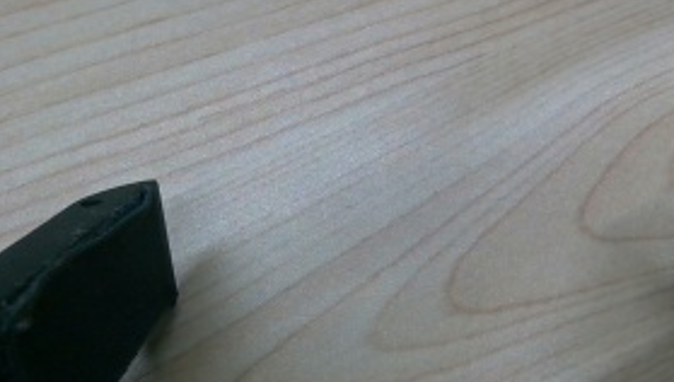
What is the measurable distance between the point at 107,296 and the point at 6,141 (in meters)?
0.077

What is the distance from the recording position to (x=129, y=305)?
0.078 m

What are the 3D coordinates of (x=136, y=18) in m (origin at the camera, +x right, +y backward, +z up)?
(-0.051, -0.144, 0.045)

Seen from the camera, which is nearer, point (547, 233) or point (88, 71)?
point (547, 233)

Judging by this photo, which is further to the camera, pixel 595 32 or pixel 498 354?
pixel 595 32

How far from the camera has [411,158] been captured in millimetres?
123

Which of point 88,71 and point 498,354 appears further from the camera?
point 88,71

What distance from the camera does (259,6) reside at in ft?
0.471

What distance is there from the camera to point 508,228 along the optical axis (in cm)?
11.4

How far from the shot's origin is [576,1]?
139mm

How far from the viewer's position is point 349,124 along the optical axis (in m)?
0.127

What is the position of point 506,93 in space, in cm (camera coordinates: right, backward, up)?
(4.2, -12.8, 2.4)

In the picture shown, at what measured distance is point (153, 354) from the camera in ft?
0.350

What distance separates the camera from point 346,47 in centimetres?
13.7

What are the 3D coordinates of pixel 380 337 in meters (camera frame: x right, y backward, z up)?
(0.009, -0.106, -0.030)

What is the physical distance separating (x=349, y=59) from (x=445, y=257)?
2.24 inches

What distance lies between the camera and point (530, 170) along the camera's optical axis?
11.9 cm

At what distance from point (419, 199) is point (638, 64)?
7.0cm

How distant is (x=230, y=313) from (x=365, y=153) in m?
0.047

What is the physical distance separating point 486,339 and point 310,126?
6.3 centimetres

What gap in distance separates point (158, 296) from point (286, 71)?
2.72 inches
